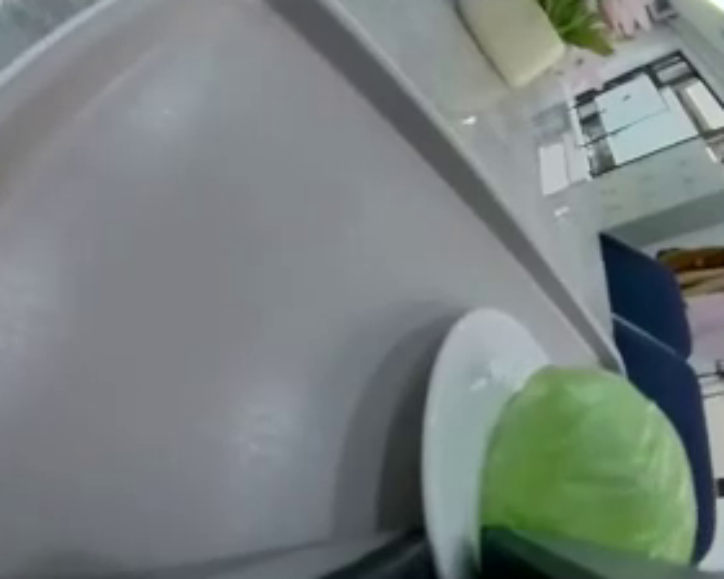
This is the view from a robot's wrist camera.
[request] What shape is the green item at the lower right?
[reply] Rounded, like a ball
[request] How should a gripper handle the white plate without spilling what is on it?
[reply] Hold the rim firmly and keep it level
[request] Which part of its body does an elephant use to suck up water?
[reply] Its trunk
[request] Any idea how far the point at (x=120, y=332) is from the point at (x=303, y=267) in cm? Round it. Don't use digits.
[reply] six centimetres
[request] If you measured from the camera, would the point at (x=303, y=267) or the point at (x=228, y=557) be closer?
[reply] the point at (x=228, y=557)
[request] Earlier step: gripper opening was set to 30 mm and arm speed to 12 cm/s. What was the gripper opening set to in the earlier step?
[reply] 30 mm
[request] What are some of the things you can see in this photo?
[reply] White plate, green leafy ball, dark blue chairs, window
